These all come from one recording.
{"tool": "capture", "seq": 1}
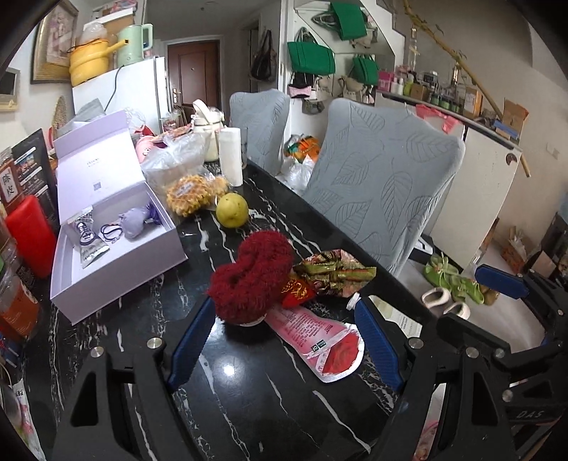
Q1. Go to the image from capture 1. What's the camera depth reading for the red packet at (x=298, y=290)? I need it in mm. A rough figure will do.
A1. 229 millimeters

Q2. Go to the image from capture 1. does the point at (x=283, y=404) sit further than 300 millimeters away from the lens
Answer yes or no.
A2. No

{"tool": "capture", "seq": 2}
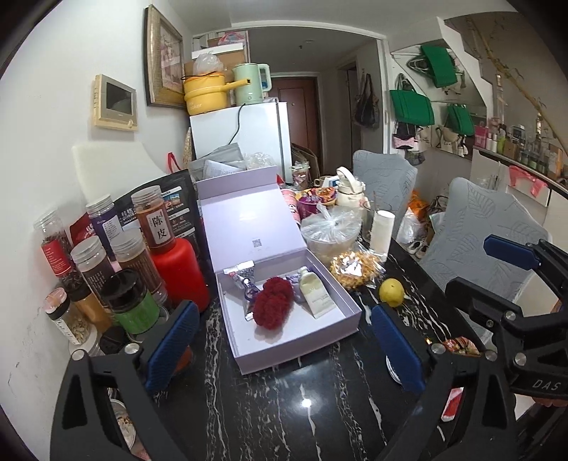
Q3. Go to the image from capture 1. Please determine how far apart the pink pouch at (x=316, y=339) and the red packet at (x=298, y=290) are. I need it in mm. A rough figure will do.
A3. 56 millimeters

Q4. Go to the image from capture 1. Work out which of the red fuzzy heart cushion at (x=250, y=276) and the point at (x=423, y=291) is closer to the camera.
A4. The red fuzzy heart cushion at (x=250, y=276)

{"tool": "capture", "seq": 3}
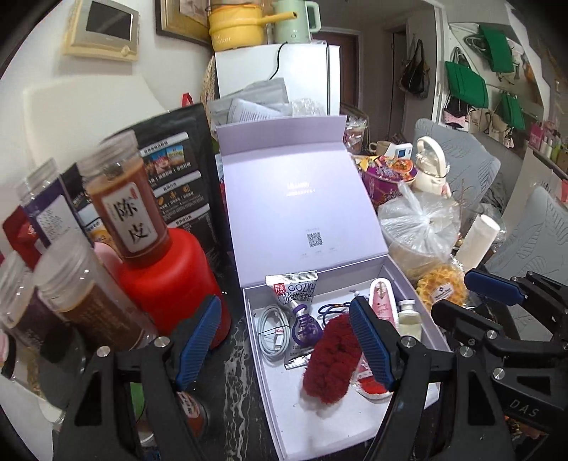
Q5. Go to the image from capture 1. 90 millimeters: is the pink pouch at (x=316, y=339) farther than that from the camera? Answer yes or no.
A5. Yes

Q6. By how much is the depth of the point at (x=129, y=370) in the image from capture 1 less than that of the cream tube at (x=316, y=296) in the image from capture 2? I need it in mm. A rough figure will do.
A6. 357 millimeters

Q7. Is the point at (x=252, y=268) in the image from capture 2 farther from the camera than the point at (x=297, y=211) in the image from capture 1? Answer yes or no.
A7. Yes

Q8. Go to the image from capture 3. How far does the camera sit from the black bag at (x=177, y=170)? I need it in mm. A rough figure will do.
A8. 239 millimeters

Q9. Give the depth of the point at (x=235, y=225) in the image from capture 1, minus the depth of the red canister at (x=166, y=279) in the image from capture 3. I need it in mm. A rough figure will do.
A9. 163 millimeters

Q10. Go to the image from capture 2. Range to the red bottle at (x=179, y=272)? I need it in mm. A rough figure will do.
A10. 369 millimeters

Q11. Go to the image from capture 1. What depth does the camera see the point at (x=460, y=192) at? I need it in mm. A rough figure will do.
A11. 1043 millimeters

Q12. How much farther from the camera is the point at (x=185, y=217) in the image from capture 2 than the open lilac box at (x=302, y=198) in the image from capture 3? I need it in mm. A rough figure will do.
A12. 143 millimeters

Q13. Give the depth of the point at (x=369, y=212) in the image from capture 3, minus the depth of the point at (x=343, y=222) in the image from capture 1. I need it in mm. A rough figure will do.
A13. -274 millimeters

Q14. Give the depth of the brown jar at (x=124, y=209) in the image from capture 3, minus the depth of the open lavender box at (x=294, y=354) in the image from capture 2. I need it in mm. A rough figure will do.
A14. -186 millimeters

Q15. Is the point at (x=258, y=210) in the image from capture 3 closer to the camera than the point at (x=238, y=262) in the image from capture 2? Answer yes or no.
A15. Yes

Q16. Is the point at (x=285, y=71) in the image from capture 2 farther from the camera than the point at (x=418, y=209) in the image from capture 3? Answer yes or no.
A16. Yes

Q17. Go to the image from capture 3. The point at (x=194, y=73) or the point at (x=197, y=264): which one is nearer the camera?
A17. The point at (x=197, y=264)

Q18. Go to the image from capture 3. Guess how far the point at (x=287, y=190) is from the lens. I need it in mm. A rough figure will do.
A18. 324 millimeters

